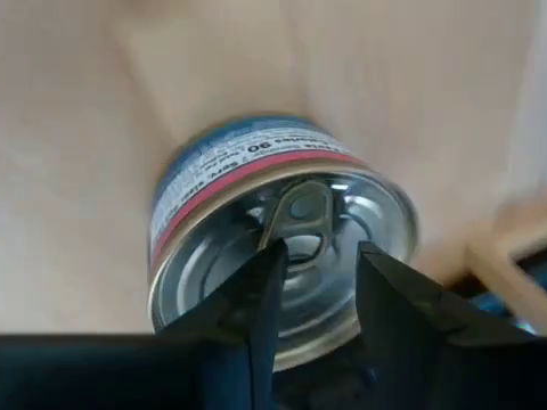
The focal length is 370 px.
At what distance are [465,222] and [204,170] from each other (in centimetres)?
15.4

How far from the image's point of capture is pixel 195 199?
4.01 inches

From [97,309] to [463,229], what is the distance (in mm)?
184

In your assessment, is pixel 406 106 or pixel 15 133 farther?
pixel 406 106

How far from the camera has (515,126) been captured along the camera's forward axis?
166 mm

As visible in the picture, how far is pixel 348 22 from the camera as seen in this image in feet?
0.37

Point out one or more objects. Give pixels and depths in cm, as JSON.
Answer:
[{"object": "tin can", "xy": [305, 281], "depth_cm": 12.3}]

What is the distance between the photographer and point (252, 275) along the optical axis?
0.08 meters

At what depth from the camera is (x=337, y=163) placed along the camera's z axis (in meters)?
0.10

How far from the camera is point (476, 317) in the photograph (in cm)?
6.3

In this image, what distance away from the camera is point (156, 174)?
0.406 ft

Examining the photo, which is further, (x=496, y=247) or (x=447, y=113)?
(x=496, y=247)

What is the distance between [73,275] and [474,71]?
0.17 meters

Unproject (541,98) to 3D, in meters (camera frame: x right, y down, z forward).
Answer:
(0.118, -0.047, 0.161)

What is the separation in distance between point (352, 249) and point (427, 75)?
0.07m

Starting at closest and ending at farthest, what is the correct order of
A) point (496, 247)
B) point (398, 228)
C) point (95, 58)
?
point (95, 58) → point (398, 228) → point (496, 247)

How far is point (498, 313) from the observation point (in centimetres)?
22.5

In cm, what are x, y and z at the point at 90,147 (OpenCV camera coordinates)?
(-5.5, -1.7, 11.1)
